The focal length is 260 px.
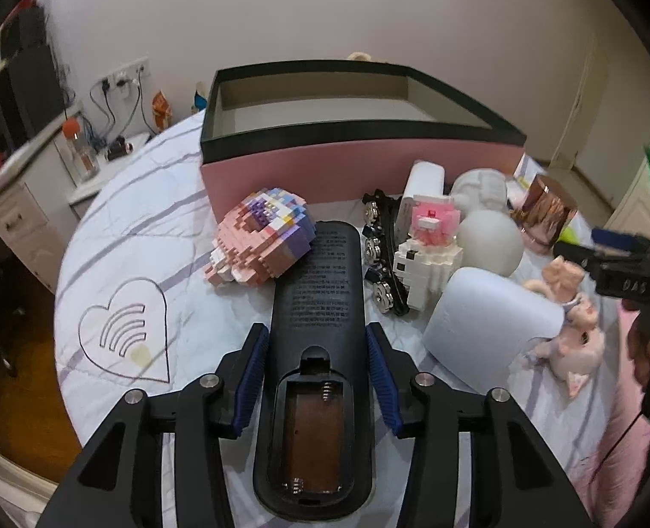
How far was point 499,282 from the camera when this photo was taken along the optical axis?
9.2 centimetres

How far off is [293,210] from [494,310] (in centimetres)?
9.9

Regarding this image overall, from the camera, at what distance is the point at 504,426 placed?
0.050m

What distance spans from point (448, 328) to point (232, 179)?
0.444 ft

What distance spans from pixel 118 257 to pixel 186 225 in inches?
2.13

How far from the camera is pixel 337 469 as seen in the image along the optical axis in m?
0.067

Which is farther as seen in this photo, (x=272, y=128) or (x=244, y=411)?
(x=272, y=128)

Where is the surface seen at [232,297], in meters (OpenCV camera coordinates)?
(-0.047, 0.017, 0.127)

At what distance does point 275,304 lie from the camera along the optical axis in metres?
0.121

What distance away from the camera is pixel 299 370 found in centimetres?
9.5

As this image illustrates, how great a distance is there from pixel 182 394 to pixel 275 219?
0.087 meters

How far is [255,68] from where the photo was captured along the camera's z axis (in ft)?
0.856

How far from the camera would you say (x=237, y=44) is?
0.742 m

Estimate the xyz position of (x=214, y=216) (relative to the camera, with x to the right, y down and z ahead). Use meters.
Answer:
(-0.070, -0.030, 0.156)

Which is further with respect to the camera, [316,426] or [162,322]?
[162,322]

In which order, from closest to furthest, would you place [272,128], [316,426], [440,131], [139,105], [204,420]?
[204,420] → [316,426] → [272,128] → [440,131] → [139,105]

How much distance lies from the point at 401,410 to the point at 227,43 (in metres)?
1.207

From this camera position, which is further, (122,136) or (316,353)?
(122,136)

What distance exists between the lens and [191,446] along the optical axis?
4.6cm

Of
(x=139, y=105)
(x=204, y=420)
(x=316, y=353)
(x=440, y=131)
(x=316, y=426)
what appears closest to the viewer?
(x=204, y=420)

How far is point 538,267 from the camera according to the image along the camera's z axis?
153mm

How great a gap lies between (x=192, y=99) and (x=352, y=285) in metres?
1.174

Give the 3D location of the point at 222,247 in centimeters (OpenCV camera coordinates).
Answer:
(-5.2, -0.8, 12.5)
